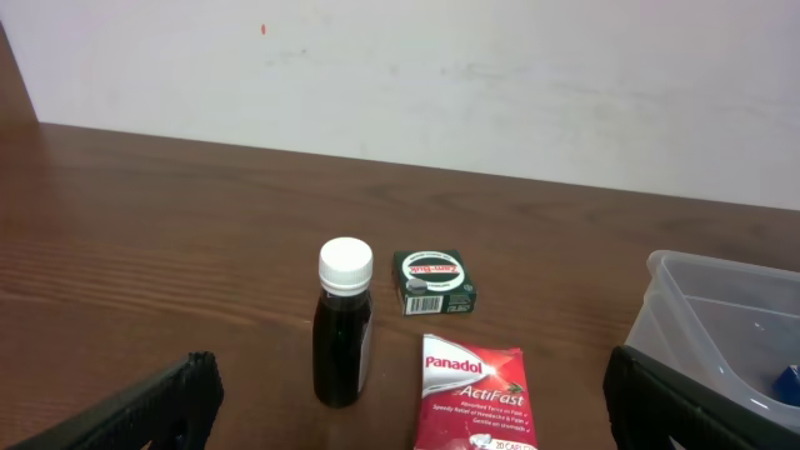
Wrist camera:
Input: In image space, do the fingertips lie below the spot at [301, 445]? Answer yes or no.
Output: no
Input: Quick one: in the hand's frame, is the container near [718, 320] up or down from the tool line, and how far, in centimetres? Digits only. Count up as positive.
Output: -13.2
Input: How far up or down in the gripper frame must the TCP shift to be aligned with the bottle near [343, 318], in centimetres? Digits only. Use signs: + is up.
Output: -7.5
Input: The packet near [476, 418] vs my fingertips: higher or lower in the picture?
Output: lower
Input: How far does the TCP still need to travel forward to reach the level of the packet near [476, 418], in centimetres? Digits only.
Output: 9.0
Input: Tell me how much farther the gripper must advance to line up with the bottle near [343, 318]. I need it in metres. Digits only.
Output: 0.112
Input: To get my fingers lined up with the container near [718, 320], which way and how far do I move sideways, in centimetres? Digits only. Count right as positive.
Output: 24.6
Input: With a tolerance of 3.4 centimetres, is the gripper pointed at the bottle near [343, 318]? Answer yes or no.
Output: no
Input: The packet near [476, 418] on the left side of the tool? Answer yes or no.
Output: no
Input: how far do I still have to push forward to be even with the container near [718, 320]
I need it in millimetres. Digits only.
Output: 179
